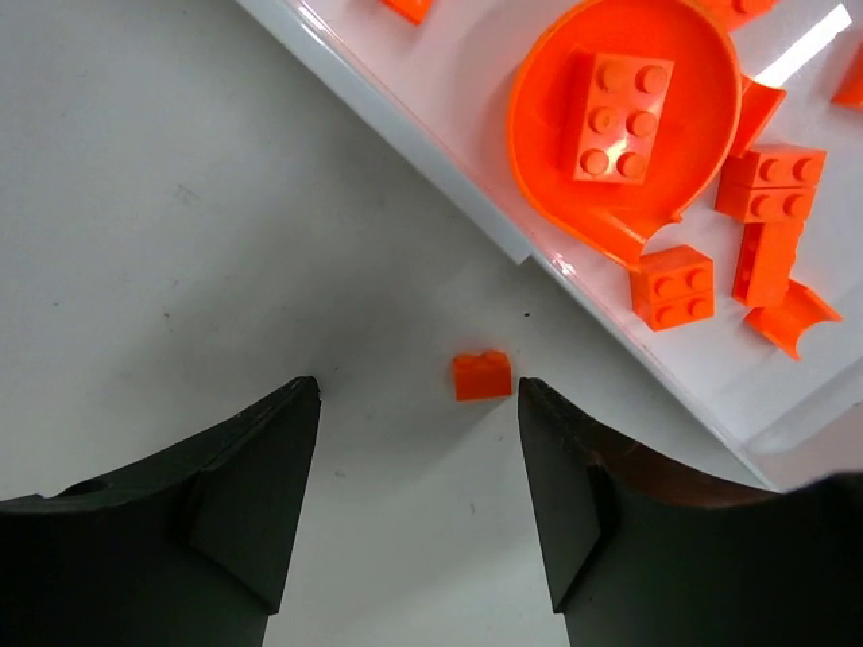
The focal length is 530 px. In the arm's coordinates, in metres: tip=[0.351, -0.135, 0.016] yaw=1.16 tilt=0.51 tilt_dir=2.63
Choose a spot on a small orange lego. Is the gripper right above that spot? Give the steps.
Small orange lego: at (480, 376)
Going straight down, the gripper lands at: (414, 381)
Offset right in the image ≈ 0.018 m
Offset up in the image ≈ 0.004 m
Image right, in the arm's axes = (cos(yaw), sin(yaw)) = (cos(1.16), sin(1.16)) = (0.399, 0.917)
Image up, in the arm's axes = (-sin(yaw), cos(yaw)) = (-0.917, 0.399)
Move = offset right × image right + offset up × image up = 0.018 × (0.399, 0.917) + 0.004 × (-0.917, 0.399) = (0.004, 0.018) m
Target = tip + move = (0.351, -0.135) + (0.004, 0.018) = (0.355, -0.117) m
Length of the move = √(0.004² + 0.018²) = 0.018 m
Lined up (within 0.02 m)? 0.018 < 0.02, so yes
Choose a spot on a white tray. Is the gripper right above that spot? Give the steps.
White tray: at (429, 84)
Going straight down, the gripper lands at: (414, 381)
Offset right in the image ≈ 0.005 m
Offset up in the image ≈ 0.079 m
Image right, in the arm's axes = (cos(yaw), sin(yaw)) = (cos(1.16), sin(1.16)) = (0.399, 0.917)
Image up, in the arm's axes = (-sin(yaw), cos(yaw)) = (-0.917, 0.399)
Move = offset right × image right + offset up × image up = 0.005 × (0.399, 0.917) + 0.079 × (-0.917, 0.399) = (-0.070, 0.036) m
Target = tip + move = (0.351, -0.135) + (-0.070, 0.036) = (0.281, -0.099) m
Length of the move = √((-0.070)² + 0.036²) = 0.079 m
Lined up (within 0.02 m)? 0.079 ≥ 0.02, so no
